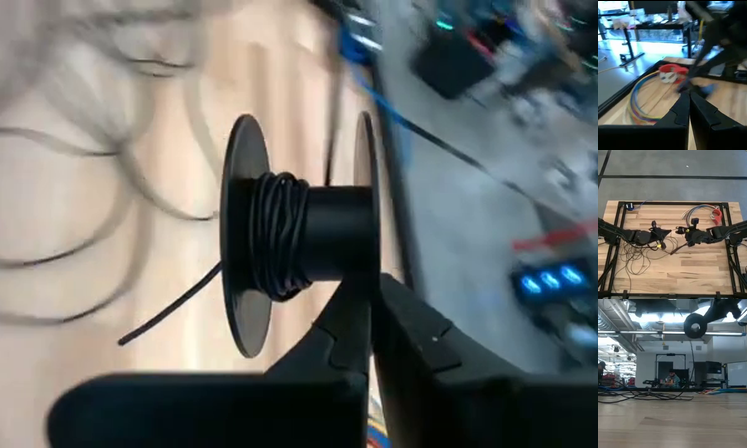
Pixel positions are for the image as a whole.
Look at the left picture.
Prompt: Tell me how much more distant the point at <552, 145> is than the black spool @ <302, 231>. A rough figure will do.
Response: Around 377 cm

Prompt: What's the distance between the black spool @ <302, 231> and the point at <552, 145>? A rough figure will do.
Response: Around 464 cm

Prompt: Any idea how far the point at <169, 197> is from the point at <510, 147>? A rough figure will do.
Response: Around 381 cm

